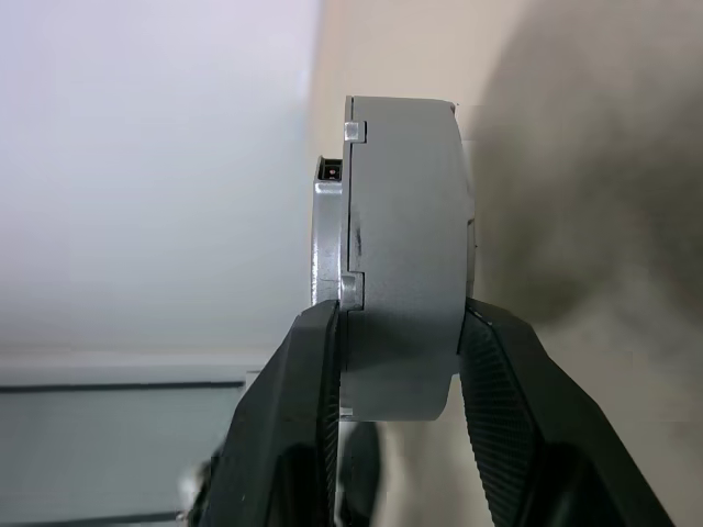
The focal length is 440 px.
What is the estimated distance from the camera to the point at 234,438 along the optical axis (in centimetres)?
6.1

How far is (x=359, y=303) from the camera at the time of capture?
0.289 ft

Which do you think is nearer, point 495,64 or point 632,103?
point 632,103

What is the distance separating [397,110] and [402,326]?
0.052 m

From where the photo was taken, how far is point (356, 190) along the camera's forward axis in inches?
3.65

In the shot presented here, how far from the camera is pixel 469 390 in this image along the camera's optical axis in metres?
0.086

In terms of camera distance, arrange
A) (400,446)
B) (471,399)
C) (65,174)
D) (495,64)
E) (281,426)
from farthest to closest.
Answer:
(65,174) > (400,446) > (495,64) > (471,399) > (281,426)

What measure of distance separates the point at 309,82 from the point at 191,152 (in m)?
0.273

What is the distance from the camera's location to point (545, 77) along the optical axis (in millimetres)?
150

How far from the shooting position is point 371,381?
0.313 ft

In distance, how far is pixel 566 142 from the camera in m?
0.137

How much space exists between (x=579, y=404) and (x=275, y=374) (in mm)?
46

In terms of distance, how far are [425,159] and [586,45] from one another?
0.078 meters

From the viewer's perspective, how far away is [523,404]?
0.210ft

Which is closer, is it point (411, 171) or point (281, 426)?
point (281, 426)

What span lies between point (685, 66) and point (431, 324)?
0.085 meters

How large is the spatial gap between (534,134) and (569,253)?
4.8 cm

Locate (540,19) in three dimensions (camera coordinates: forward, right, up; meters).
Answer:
(0.153, 0.069, 0.087)

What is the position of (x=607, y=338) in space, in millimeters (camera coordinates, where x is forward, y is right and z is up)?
(117, 71, -20)

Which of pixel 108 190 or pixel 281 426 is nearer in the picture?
pixel 281 426

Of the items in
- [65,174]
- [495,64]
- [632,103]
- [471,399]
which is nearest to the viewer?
[471,399]

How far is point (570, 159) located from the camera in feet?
0.443

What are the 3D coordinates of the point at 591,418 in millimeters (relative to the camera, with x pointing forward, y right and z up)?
(62, 35, -22)
